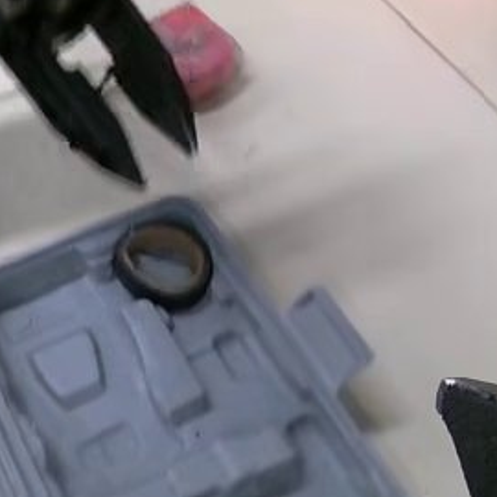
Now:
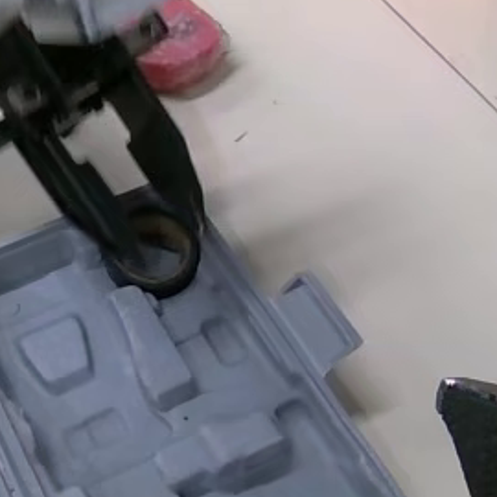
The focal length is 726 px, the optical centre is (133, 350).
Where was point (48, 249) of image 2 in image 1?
[60, 263]
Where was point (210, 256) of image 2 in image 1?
[222, 271]
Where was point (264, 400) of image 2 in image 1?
[275, 415]
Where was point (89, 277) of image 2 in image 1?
[100, 291]
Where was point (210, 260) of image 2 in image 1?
[222, 275]
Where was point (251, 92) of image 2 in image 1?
[262, 105]
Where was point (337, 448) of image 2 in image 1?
[349, 463]
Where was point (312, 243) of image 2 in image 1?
[323, 257]
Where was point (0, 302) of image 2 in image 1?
[12, 317]
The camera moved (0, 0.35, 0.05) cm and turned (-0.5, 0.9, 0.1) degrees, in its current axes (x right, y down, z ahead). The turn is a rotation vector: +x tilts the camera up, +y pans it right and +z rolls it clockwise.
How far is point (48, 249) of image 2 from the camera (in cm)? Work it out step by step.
In image 1: (60, 263)
Lens distortion: small
With the camera's turn undone = (60, 263) rotated by (0.5, -0.9, -0.1) degrees = (48, 257)
Disparity in y = 257 - 249 = 8 px, too small to triangulate
Depth by eye ≈ 32.7 cm
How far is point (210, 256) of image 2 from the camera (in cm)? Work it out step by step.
In image 1: (222, 271)
Lens distortion: small
With the camera's turn undone = (222, 271) rotated by (0.5, -0.9, -0.1) degrees = (210, 265)
Disparity in y = 265 - 256 = 9 px, too small to triangulate
Depth by eye ≈ 32.5 cm
